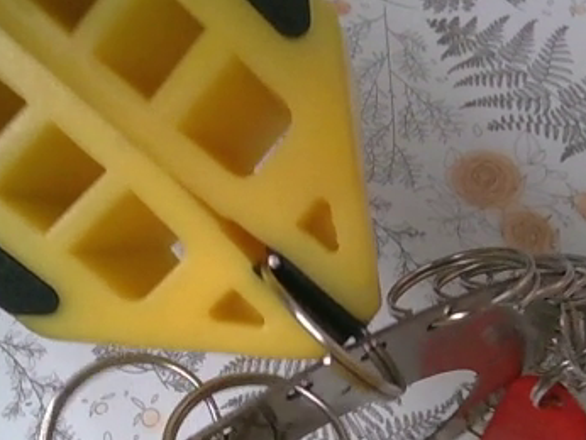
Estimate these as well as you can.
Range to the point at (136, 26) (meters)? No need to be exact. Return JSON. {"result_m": 0.07}
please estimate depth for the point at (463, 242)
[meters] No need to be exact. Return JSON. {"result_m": 0.36}
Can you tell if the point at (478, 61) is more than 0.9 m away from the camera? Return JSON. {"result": false}
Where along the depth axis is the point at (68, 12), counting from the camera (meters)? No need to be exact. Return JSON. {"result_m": 0.07}
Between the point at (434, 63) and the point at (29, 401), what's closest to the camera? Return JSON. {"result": "point at (29, 401)"}
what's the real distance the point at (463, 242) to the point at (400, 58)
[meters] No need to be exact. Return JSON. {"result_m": 0.15}
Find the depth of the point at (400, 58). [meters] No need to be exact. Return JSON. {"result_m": 0.44}
